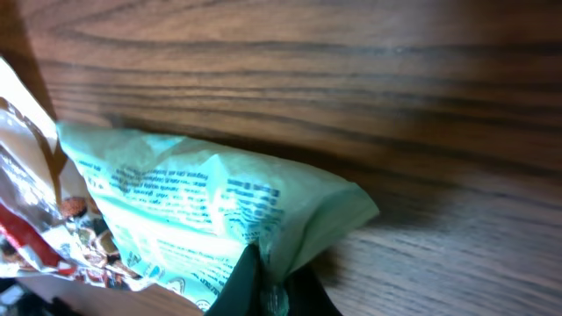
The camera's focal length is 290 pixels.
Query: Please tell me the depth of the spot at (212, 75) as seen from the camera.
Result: 9.2cm
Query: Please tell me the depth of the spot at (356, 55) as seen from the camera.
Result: 6.9cm
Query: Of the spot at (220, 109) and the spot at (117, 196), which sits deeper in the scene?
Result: the spot at (117, 196)
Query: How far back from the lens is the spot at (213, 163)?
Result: 9.5cm
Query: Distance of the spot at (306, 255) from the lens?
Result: 8.2cm
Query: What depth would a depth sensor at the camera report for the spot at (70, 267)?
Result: 18.0cm
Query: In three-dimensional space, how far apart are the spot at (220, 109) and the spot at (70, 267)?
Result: 16.5cm
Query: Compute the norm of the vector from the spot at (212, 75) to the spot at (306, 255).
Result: 6.3cm
